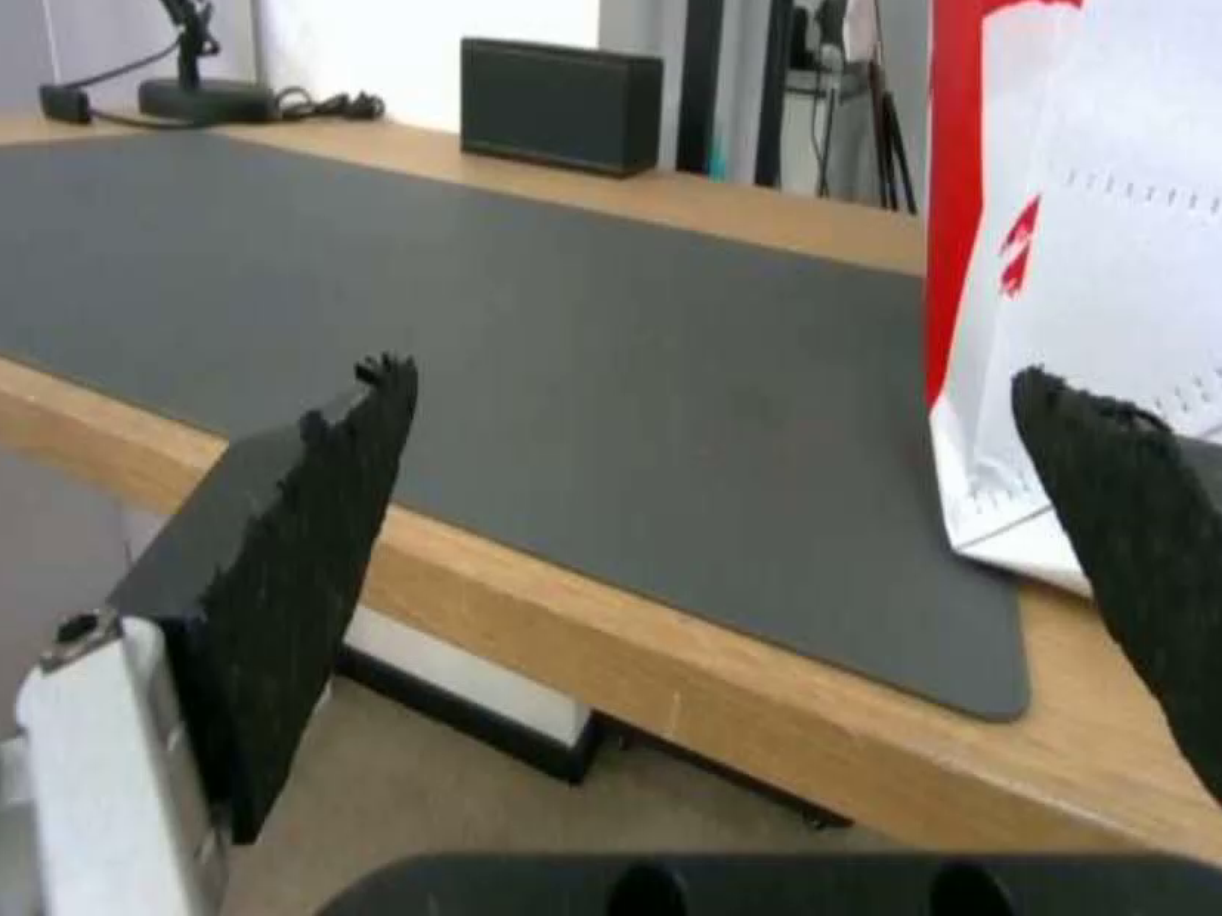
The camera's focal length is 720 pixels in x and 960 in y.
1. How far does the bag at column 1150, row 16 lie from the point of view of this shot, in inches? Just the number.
7.8
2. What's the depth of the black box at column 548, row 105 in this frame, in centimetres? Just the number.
78.2
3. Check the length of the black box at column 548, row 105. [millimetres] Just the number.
224
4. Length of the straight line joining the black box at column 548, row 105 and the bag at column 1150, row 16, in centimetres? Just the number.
65.4
